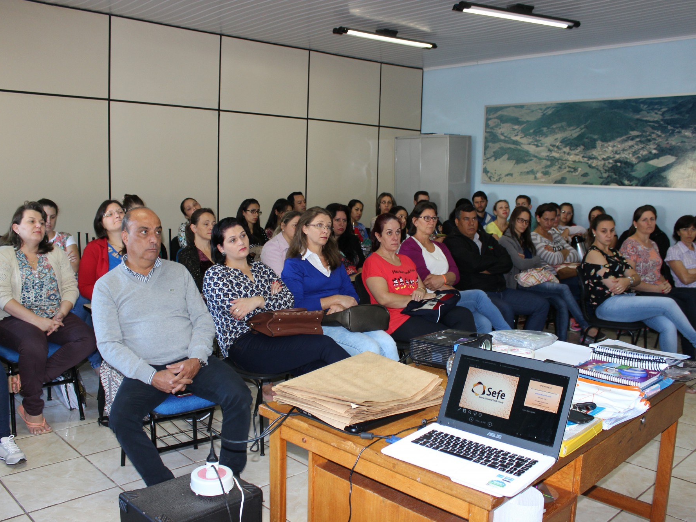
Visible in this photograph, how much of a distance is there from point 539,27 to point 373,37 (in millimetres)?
1877

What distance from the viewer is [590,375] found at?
7.32 feet

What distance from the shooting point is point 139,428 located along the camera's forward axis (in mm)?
2531

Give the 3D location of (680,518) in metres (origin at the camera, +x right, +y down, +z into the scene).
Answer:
(1.52, 1.18, 2.71)

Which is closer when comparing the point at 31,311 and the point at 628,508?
the point at 628,508

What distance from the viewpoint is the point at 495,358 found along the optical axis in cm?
179

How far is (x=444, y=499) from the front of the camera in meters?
1.53

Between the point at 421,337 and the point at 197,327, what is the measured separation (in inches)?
45.6

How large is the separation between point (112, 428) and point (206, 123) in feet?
17.1

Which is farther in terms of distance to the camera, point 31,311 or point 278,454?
point 31,311

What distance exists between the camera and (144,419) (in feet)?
9.56

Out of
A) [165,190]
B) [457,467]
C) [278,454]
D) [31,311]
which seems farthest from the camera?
[165,190]

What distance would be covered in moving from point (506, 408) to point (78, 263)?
3.98m

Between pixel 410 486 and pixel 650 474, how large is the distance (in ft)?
7.17

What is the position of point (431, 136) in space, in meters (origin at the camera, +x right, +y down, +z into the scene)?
(1.23, -1.83, 8.60)

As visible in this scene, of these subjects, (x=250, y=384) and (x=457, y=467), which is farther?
(x=250, y=384)

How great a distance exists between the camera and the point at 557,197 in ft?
26.0

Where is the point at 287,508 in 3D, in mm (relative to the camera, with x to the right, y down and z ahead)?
(-278, 1137, 2677)

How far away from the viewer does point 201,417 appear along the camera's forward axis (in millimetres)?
3487

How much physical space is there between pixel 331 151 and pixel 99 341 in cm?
613

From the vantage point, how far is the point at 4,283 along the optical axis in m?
3.36

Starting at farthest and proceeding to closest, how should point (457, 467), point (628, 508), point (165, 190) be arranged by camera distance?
point (165, 190)
point (628, 508)
point (457, 467)

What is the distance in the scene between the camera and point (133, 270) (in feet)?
9.29
